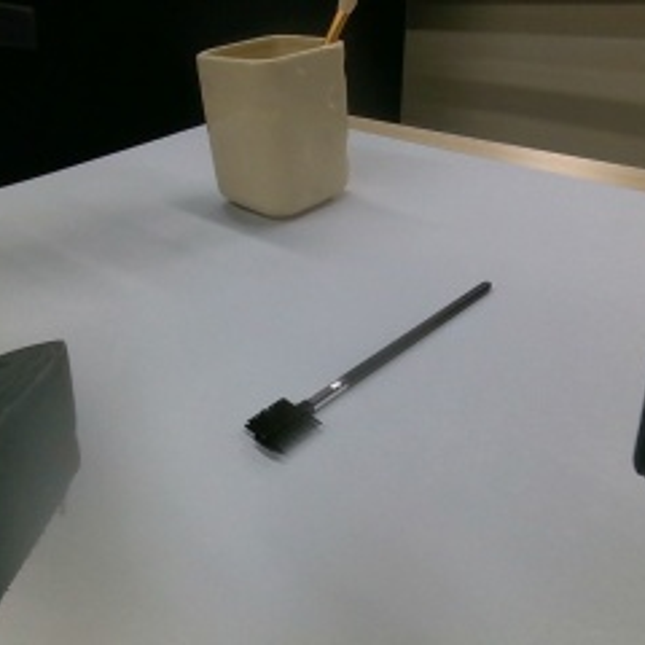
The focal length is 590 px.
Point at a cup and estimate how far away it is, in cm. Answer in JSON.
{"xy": [272, 81], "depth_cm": 36.5}
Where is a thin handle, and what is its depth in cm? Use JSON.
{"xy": [471, 296], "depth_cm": 31.1}
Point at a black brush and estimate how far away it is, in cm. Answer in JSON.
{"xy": [286, 423], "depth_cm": 24.4}
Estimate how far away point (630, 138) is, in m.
1.35
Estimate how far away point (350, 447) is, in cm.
23.3
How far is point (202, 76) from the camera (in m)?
0.40
